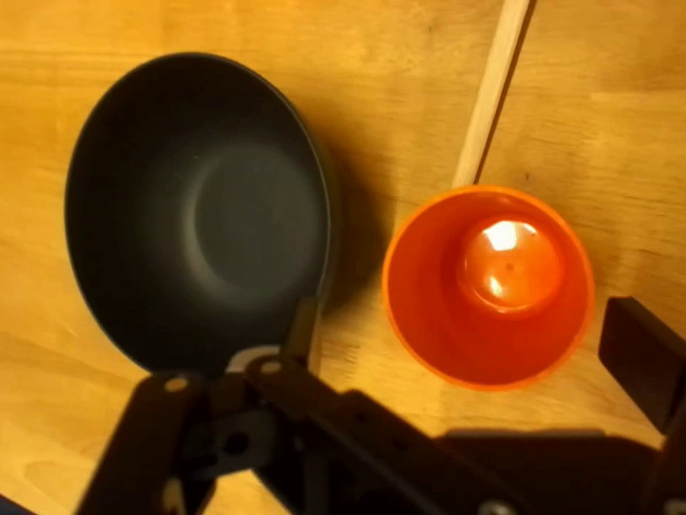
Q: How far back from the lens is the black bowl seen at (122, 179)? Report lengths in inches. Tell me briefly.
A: It's about 12.6 inches away.
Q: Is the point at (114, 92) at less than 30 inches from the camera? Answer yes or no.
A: yes
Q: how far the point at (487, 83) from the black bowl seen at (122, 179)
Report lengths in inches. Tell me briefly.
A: Roughly 8.5 inches in a straight line.
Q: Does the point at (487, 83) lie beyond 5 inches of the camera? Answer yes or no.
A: yes
